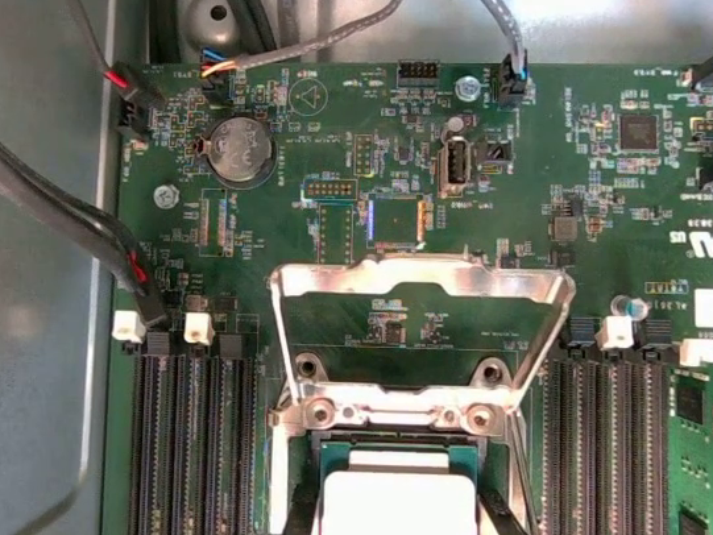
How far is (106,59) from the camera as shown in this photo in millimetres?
159

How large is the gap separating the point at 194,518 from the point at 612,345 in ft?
0.428

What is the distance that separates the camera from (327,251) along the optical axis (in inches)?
6.40

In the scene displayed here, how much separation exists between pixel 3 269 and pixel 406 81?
4.84 inches

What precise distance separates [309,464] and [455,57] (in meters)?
0.143

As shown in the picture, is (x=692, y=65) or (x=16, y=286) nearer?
(x=16, y=286)

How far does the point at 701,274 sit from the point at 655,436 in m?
0.050

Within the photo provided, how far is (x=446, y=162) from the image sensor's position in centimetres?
15.2

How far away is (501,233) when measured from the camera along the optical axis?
6.39 inches

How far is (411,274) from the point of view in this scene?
0.340 ft

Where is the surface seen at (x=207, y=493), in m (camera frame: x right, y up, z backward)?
(-0.045, -0.068, -0.156)

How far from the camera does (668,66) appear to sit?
0.165 metres

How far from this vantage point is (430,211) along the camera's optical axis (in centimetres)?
16.3

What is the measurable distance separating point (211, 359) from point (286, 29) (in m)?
0.117

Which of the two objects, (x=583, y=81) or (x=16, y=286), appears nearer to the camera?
(x=16, y=286)

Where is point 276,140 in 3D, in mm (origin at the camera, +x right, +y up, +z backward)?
(-25, 40, -164)

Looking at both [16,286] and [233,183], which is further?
[233,183]

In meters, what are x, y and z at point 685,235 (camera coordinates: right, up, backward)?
(0.099, 0.010, -0.161)

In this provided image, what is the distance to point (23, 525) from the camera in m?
0.125

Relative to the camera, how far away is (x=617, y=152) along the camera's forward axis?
16.3 cm

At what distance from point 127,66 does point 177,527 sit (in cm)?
13.6
